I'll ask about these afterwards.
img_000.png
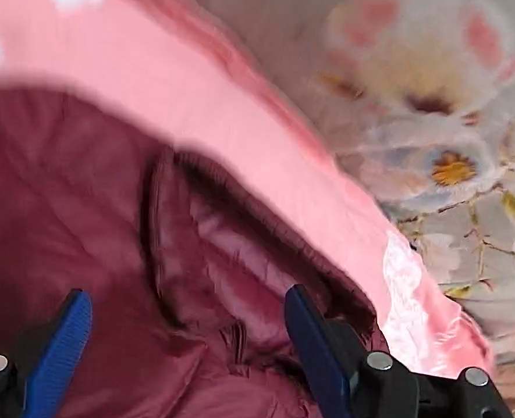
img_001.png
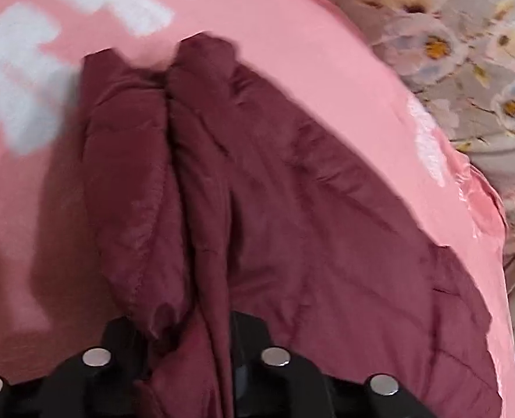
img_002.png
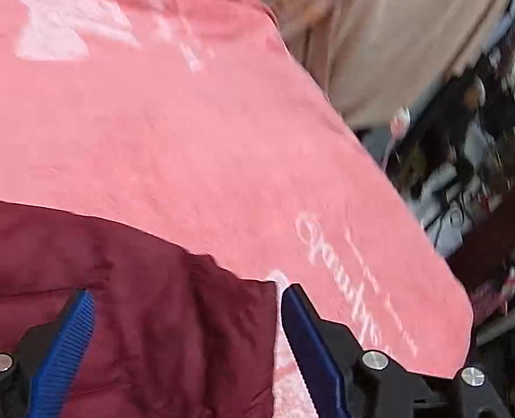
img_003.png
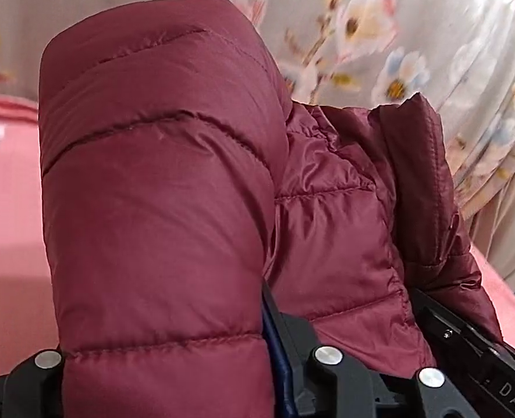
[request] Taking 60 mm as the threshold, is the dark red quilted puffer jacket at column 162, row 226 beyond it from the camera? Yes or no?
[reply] yes
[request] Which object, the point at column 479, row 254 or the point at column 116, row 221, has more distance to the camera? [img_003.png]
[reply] the point at column 479, row 254
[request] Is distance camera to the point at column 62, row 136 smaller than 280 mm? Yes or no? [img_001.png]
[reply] yes
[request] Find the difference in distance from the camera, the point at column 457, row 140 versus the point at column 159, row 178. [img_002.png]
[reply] 2110 mm
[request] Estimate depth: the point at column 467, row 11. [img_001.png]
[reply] 591 mm
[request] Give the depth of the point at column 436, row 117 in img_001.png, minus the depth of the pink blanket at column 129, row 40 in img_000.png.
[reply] 595 mm
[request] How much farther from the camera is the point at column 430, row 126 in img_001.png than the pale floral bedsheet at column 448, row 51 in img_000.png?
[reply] 544 mm
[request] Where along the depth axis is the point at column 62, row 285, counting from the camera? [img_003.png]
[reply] 76 mm
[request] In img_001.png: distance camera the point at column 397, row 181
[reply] 483 mm
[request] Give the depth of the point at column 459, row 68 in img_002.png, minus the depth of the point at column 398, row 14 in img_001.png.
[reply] 327 mm
